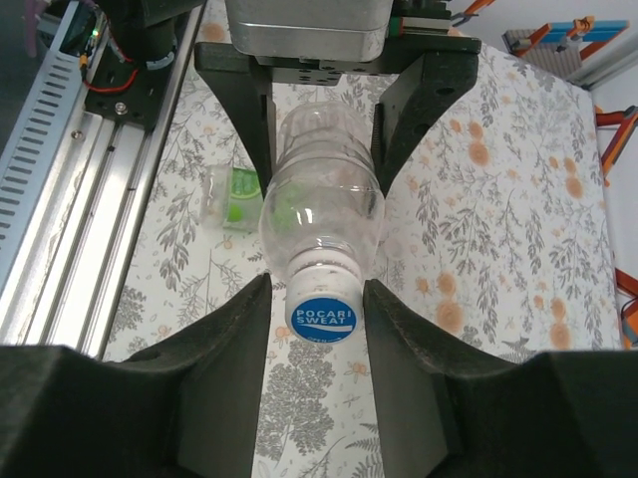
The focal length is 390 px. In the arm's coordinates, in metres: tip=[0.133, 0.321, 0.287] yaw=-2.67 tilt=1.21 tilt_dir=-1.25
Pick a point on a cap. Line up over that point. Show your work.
Cap: pixel (324, 293)
Where the gripper would land: (316, 287)
Offset right in the picture ≈ -0.001 m
Offset up in the picture ≈ -0.004 m
Picture right, in the arm's axes = (cos(yaw), sin(yaw)) = (cos(-2.67), sin(-2.67)) = (-0.891, -0.454)
Picture up, in the arm's axes = (-sin(yaw), cos(yaw)) = (0.454, -0.891)
Move = offset right × picture right + offset up × picture up = -0.001 × (-0.891, -0.454) + (-0.004) × (0.454, -0.891) = (-0.001, 0.004) m
Target = tip + move = (0.133, 0.321) + (-0.001, 0.004) = (0.132, 0.325) m
Length of the move = √((-0.001)² + 0.004²) = 0.004 m
Lined up before moving (within 0.02 m)? 0.004 < 0.02, so yes
